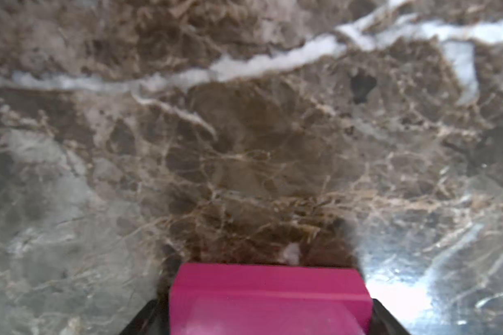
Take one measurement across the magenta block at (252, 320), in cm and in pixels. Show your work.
Physical span ≈ 6.0 cm
Edges: (170, 319), (368, 322)
Span in pixels = √((368 - 170)² + (322 - 319)²) = 198 px
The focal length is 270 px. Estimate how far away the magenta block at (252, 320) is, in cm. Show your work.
Distance = focal length × physical span / span in pixels = 270 × 6.0 / 198 = 8.2 cm
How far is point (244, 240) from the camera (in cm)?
9.2
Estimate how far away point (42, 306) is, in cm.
9.6
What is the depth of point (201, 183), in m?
0.087
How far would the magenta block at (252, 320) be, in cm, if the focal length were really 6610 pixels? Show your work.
Distance = focal length × physical span / span in pixels = 6610 × 6.0 / 198 = 200.3 cm
